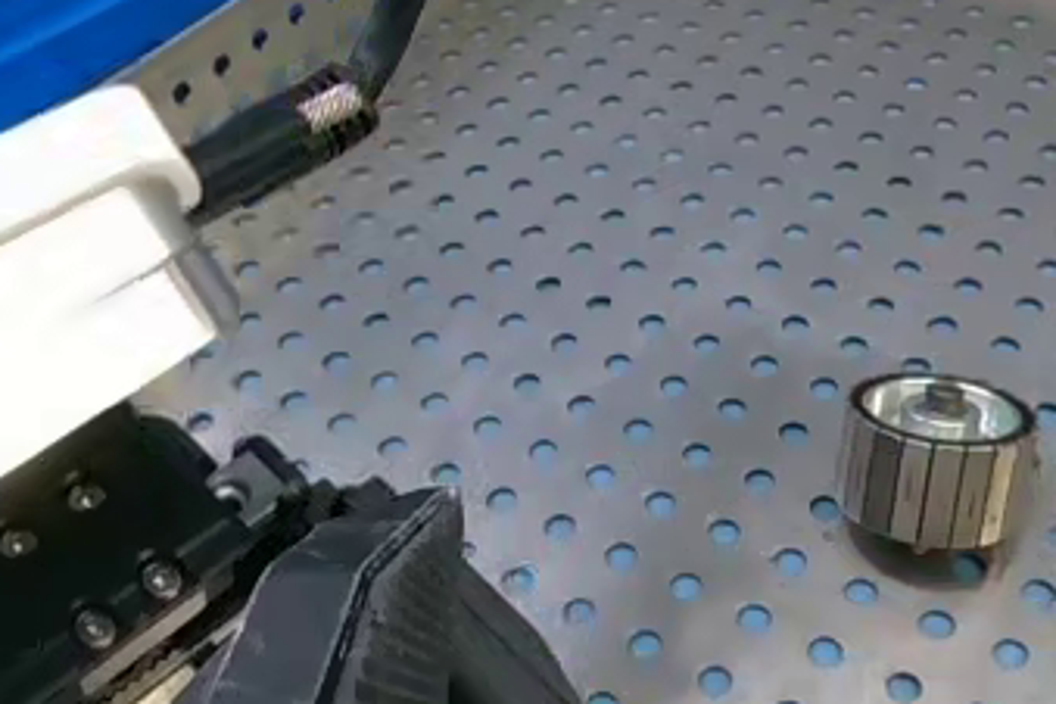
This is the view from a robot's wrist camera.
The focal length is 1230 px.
**Question:** In an unaltered print of this photo, which half, right or left, should you tell a friend to check for the metal roller?
**Answer:** right

**Question:** The metal roller sits toward which compass direction, east or west, if this photo was taken with the camera level and looking south?
**Answer:** west

